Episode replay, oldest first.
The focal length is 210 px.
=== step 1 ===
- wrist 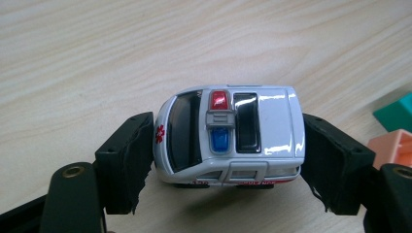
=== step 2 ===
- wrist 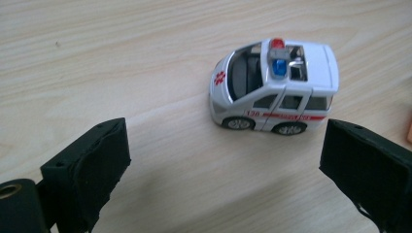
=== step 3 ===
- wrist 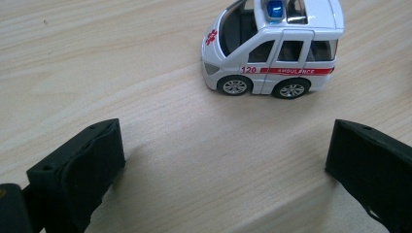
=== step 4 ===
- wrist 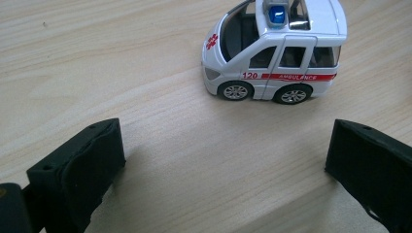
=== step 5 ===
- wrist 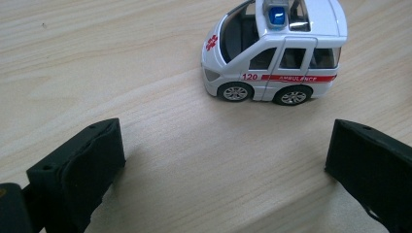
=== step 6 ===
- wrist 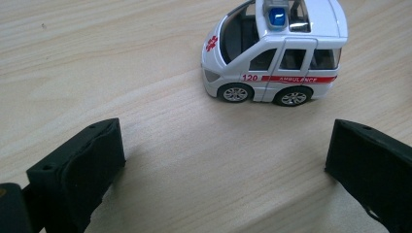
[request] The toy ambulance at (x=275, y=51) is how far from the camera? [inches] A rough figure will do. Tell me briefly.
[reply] The depth is 3 inches.
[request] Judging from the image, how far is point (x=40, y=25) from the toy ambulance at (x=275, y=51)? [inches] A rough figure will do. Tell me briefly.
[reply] Best guess: 6 inches.
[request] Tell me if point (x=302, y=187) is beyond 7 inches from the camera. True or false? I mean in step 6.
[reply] false
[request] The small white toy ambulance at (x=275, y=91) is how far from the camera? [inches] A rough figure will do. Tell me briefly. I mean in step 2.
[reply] That's 4 inches.
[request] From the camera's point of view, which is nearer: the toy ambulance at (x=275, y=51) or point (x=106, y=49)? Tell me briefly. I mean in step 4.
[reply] The toy ambulance at (x=275, y=51) is nearer the lens.
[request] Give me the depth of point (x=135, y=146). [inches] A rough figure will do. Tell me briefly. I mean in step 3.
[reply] I'd say 4 inches.
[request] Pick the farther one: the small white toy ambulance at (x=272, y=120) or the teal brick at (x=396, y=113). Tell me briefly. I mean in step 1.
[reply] The teal brick is further away.
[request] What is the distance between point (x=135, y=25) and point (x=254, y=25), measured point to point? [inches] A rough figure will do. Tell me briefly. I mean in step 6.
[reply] About 3 inches apart.
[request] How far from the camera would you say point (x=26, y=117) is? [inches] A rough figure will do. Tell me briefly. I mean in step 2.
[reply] About 5 inches.
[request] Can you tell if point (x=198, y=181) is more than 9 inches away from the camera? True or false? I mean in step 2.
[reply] false
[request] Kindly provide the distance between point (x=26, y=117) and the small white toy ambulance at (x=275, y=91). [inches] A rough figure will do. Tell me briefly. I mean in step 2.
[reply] Estimated: 5 inches.
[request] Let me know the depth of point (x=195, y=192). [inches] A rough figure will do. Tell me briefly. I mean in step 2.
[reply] That's 4 inches.
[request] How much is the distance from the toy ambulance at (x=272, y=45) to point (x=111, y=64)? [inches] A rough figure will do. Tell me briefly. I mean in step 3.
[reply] roughly 4 inches
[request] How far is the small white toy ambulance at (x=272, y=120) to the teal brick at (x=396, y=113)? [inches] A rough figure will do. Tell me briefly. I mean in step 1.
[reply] I'd say 3 inches.
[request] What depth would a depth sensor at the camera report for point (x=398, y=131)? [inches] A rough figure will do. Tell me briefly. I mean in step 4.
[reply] That's 4 inches.
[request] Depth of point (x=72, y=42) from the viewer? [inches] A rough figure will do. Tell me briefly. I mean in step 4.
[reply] Approximately 5 inches.
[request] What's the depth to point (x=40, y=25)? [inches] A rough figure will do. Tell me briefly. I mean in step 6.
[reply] 5 inches or so.
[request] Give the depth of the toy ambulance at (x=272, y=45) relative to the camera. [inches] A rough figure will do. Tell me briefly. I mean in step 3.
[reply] Close to 3 inches.
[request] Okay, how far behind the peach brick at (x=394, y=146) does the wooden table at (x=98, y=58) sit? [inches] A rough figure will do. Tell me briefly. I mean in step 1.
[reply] Close to 2 inches.
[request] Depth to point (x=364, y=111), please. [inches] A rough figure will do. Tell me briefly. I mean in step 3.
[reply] 4 inches.
